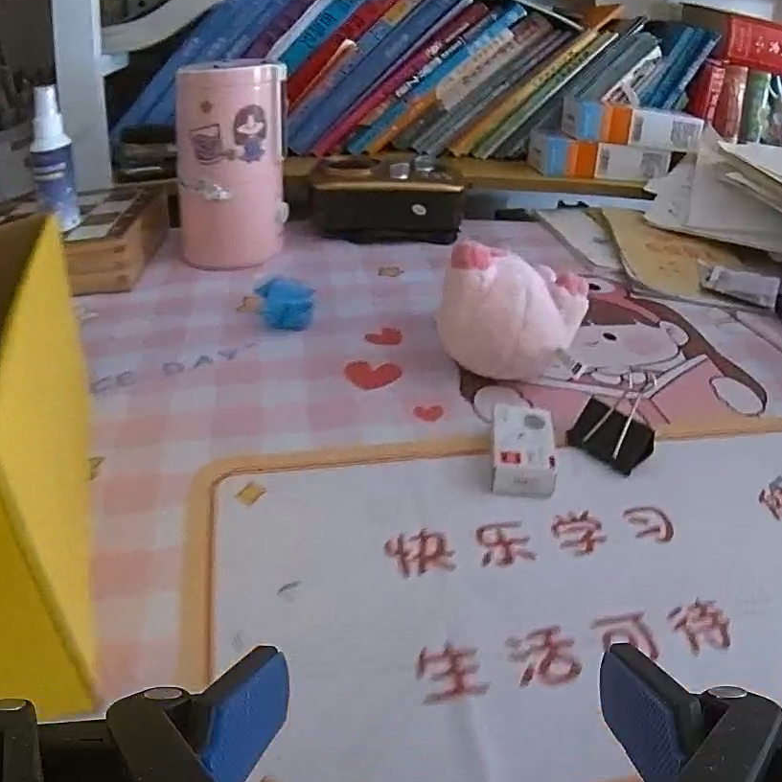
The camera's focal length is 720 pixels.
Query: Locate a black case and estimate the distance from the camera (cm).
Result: (389, 201), 56.7 centimetres
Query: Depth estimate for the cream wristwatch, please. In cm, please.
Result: not found
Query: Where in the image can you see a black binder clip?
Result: (612, 431)
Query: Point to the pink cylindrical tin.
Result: (231, 166)
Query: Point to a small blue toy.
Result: (284, 302)
